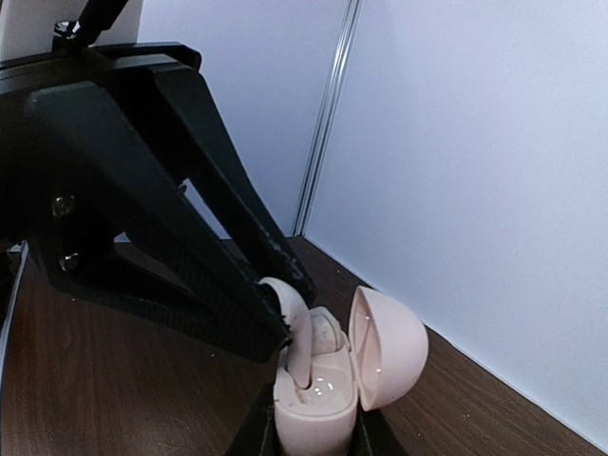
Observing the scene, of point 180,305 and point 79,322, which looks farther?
point 79,322

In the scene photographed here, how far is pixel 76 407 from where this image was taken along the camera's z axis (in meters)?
0.25

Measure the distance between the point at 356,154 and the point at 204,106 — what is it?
2.439ft

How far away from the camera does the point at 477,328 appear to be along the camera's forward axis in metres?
0.54

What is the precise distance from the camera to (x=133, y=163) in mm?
59

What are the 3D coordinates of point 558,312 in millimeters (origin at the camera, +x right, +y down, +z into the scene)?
(421, 145, 417)

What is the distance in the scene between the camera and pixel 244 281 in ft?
0.22

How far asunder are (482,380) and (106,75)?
614mm

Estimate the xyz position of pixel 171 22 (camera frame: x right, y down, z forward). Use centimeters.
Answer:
(-28.8, -42.9, 54.3)

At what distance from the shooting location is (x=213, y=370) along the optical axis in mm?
379

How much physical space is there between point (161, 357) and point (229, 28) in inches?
26.40

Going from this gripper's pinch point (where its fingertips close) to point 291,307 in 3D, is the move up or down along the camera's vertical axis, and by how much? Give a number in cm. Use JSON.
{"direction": "up", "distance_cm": 3.5}

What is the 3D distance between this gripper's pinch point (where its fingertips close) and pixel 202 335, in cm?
4.2

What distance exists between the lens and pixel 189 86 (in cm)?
8.3

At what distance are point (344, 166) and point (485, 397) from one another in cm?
63.0

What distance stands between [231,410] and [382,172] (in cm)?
58.9

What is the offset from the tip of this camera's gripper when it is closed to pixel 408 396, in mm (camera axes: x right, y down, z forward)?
(142, 192, 314)

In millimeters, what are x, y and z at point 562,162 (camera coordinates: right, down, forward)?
(426, -106, 417)

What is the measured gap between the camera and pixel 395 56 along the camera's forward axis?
2.255ft

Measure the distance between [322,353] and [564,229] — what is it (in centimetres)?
53.9

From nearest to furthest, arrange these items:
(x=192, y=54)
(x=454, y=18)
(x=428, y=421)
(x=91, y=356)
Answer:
(x=192, y=54), (x=91, y=356), (x=428, y=421), (x=454, y=18)

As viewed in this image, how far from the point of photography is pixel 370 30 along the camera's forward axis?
741 millimetres

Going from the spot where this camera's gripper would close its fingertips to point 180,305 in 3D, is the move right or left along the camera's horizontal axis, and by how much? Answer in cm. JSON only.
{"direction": "left", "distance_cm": 3.4}

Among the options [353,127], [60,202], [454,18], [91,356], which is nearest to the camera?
[60,202]

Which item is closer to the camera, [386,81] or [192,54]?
[192,54]

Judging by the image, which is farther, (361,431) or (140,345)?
(140,345)

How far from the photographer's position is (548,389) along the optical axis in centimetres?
40.8
